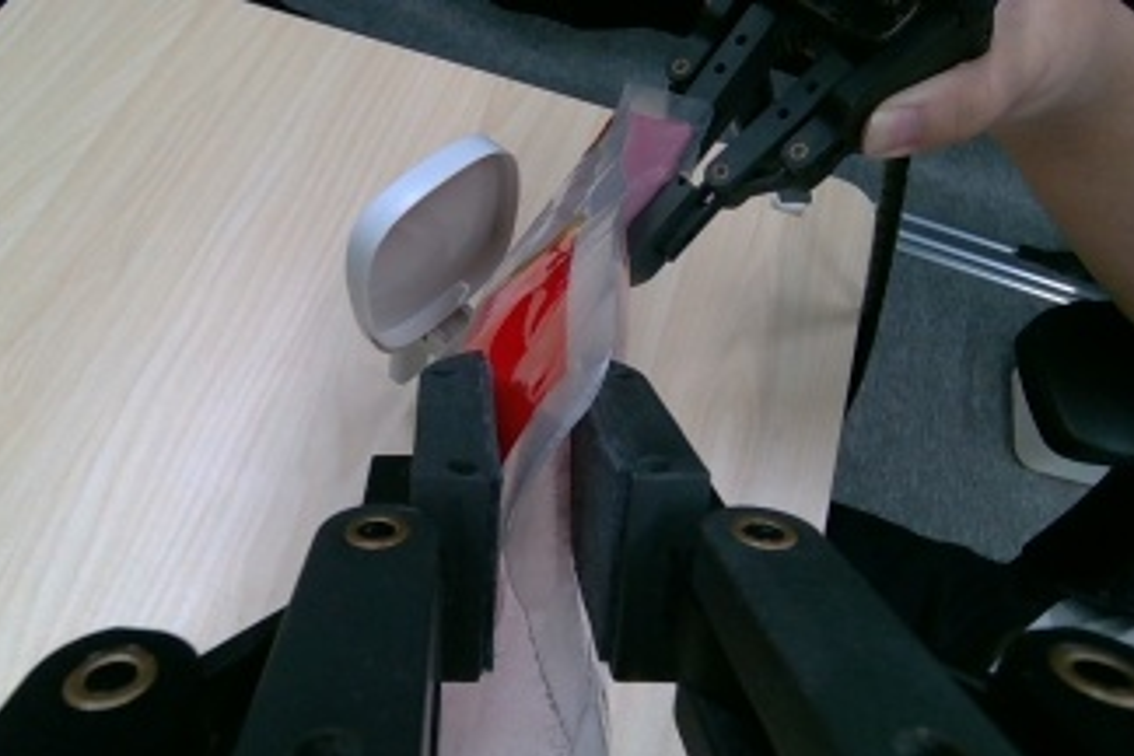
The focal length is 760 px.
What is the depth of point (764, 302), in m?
0.443
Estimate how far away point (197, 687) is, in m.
0.060
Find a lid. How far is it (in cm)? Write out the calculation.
Pixel: (432, 246)
Edges: (359, 321), (514, 165)
Apparent size = √((514 − 359)² + (321 − 165)²) = 220 px
Real size ≈ 7.7 cm
Distance from the camera = focal length × real size ÷ apparent size = 760 × 7.7 ÷ 220 = 26.6 cm
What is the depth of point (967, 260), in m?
1.212
